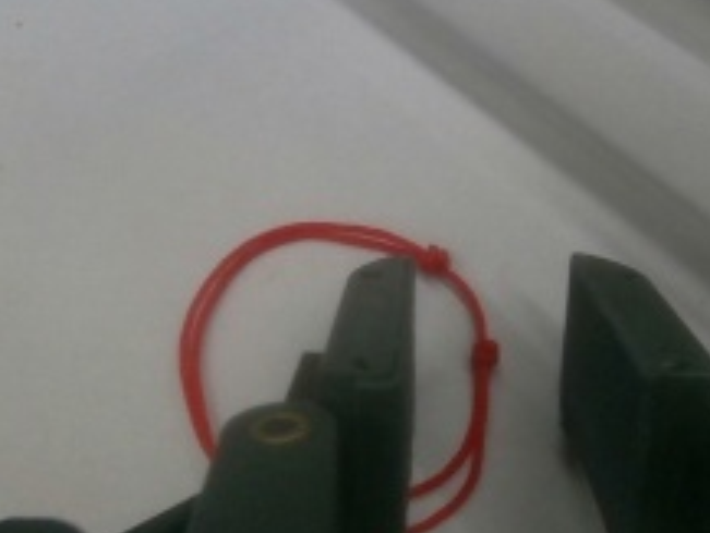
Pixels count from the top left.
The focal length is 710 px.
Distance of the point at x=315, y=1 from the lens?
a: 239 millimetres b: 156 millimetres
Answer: b
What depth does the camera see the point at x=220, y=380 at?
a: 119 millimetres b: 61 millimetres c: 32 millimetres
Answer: a
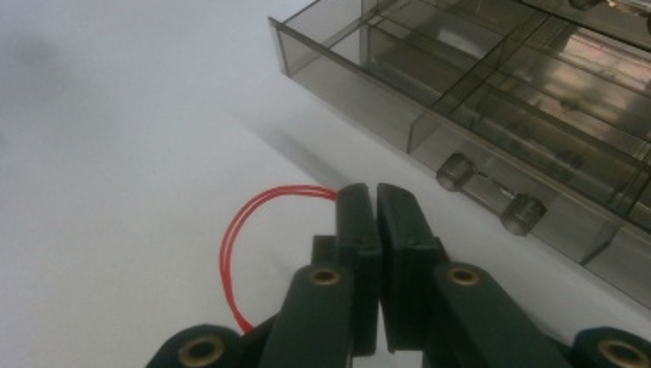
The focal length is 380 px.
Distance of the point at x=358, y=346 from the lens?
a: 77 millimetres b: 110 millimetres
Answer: a
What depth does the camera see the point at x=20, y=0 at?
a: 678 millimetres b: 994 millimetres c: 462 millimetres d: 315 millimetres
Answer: d
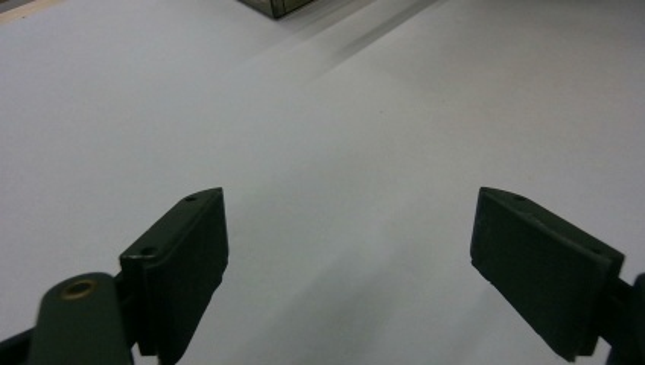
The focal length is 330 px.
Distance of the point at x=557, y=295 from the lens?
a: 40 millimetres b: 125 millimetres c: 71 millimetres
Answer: c
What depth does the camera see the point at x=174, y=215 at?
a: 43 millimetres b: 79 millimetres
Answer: b
